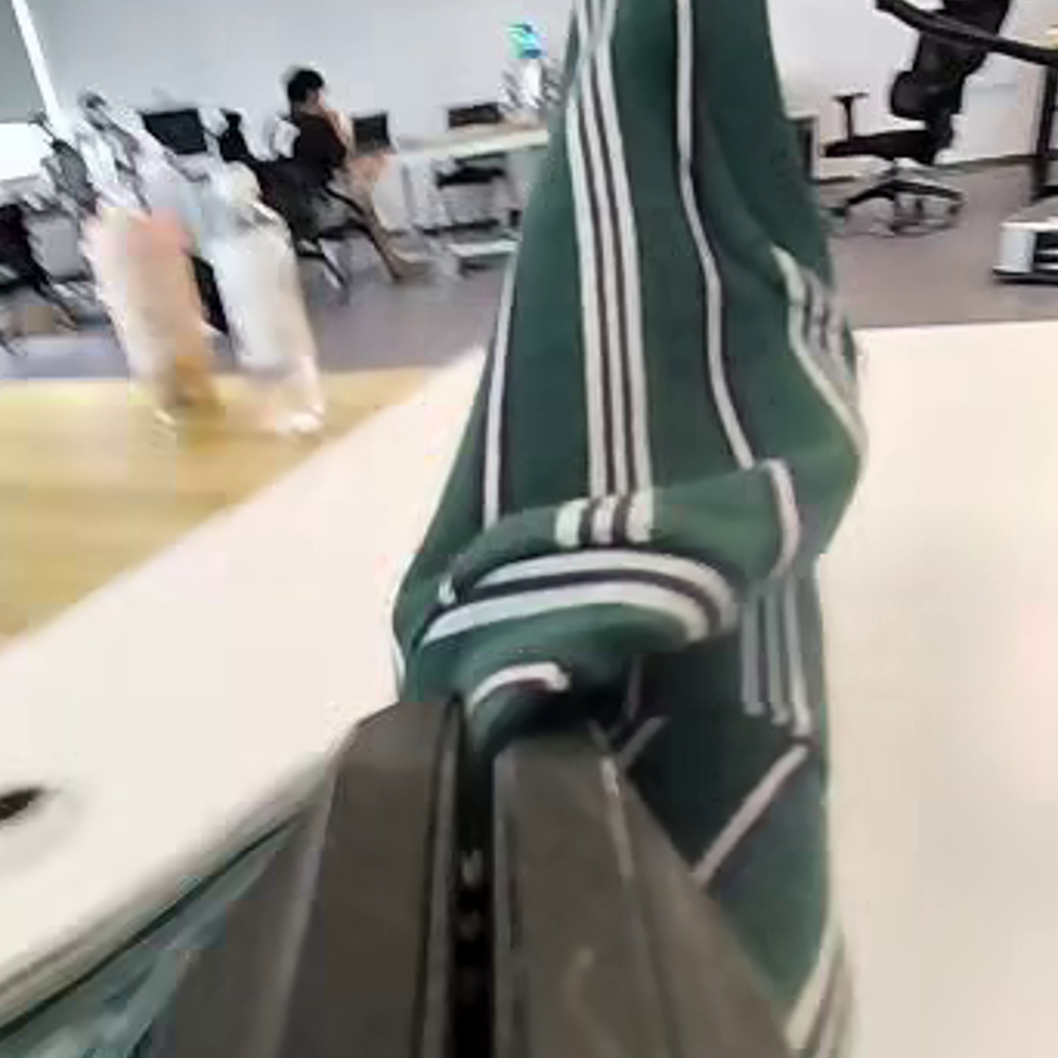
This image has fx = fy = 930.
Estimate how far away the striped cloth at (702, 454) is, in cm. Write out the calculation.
Actual size ≈ 5.2 cm
Edges: (462, 449), (861, 458)
Size in pixels = sqrt((861 - 462)^2 + (458 - 449)^2) = 399 px
Depth = focal length * actual size / size in pixels = 930 * 5.2 / 399 = 12.1 cm
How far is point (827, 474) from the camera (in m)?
0.119
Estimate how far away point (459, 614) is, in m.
0.108
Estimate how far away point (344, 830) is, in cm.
7.3
